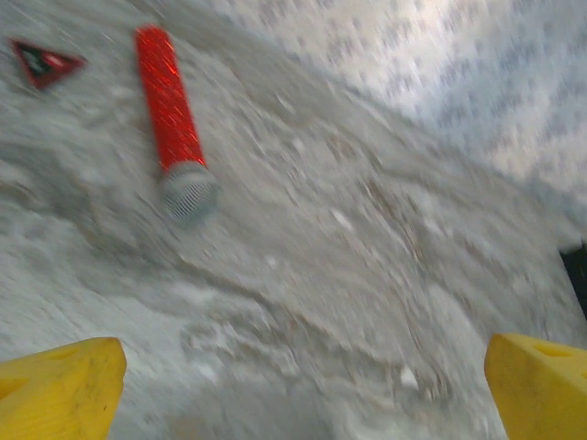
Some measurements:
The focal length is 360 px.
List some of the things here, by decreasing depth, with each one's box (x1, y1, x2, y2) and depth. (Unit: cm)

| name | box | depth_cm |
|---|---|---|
| red black triangular object | [10, 39, 86, 89] | 32.6 |
| red microphone | [136, 25, 219, 222] | 29.2 |

